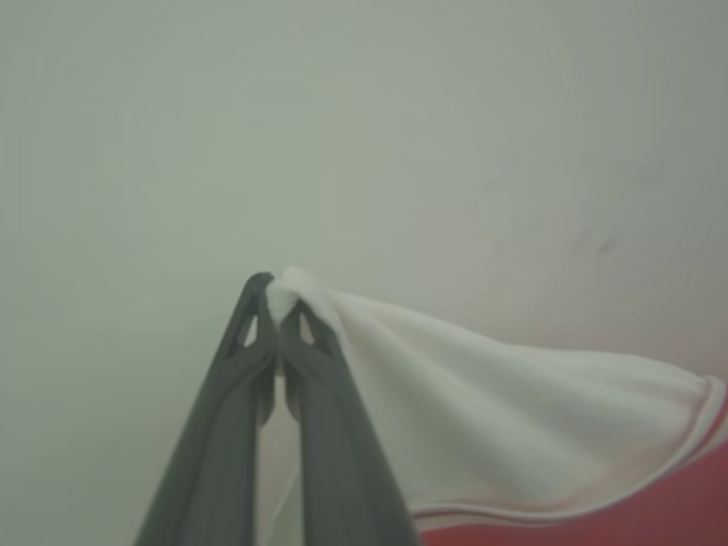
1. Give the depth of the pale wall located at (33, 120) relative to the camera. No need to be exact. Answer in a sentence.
Seen from the camera, the pale wall located at (33, 120) lies at a depth of 15 cm.
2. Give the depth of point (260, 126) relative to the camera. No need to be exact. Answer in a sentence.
Seen from the camera, point (260, 126) lies at a depth of 16 cm.
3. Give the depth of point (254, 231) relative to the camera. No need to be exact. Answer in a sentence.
Seen from the camera, point (254, 231) lies at a depth of 17 cm.
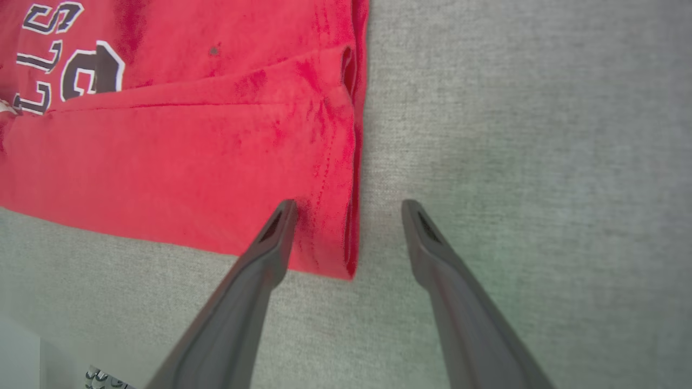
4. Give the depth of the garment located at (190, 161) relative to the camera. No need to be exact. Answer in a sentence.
Seen from the camera, the garment located at (190, 161) lies at a depth of 14 cm.
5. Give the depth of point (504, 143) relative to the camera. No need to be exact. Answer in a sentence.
Seen from the camera, point (504, 143) lies at a depth of 10 cm.
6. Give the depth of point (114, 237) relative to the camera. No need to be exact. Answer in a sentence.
Seen from the camera, point (114, 237) lies at a depth of 16 cm.
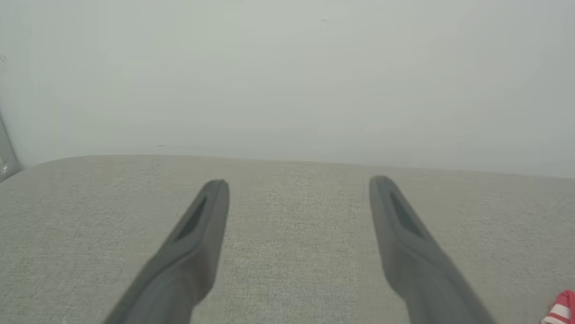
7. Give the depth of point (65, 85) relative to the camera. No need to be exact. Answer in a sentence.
Seen from the camera, point (65, 85) lies at a depth of 62 cm.
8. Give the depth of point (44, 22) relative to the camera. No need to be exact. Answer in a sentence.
Seen from the camera, point (44, 22) lies at a depth of 57 cm.
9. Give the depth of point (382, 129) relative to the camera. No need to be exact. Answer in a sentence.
Seen from the camera, point (382, 129) lies at a depth of 61 cm.
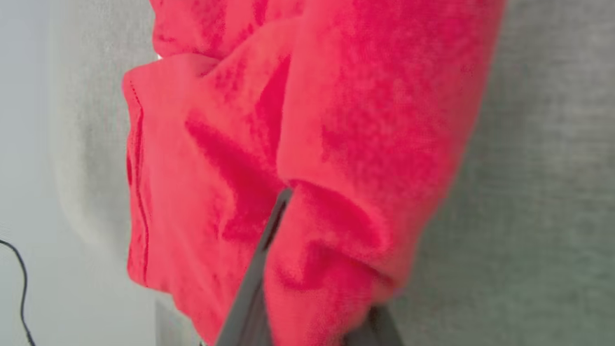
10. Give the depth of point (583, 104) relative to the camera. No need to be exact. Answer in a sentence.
Seen from the camera, point (583, 104) lies at a depth of 9 cm.
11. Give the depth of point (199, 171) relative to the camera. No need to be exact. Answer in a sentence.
Seen from the camera, point (199, 171) lies at a depth of 14 cm.
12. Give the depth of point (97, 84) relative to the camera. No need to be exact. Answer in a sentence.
Seen from the camera, point (97, 84) lies at a depth of 33 cm.
